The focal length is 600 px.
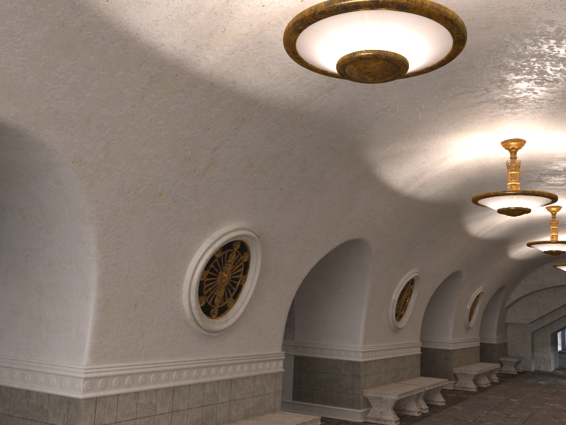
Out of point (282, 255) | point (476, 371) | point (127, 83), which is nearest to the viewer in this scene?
point (127, 83)

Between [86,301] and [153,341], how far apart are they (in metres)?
0.90

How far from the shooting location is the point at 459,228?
1150 centimetres

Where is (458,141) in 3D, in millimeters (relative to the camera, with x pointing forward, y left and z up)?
(7437, -2183, 884)

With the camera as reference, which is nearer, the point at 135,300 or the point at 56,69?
the point at 56,69

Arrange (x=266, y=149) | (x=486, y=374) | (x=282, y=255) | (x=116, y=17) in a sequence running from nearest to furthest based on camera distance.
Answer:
(x=116, y=17), (x=266, y=149), (x=282, y=255), (x=486, y=374)

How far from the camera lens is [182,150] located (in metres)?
5.03

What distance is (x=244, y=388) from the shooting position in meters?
6.95

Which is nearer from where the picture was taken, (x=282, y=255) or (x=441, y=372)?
(x=282, y=255)

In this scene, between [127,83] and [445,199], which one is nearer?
[127,83]

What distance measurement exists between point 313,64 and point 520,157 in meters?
5.65

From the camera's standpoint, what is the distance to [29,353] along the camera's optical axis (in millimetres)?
5288

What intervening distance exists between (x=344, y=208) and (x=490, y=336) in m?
14.7

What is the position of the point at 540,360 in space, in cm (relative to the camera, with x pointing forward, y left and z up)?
(2223, -959, -550)

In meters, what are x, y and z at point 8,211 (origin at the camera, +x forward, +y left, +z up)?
(5.08, 2.33, 0.01)

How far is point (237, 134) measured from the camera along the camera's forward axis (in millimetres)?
5346

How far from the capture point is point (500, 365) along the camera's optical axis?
20839mm

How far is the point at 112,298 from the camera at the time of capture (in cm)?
513

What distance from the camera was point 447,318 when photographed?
15277mm

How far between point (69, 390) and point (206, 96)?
2674mm

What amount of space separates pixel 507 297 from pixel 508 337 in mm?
2455

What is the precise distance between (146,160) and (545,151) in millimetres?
5519

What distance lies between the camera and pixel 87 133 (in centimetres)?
427
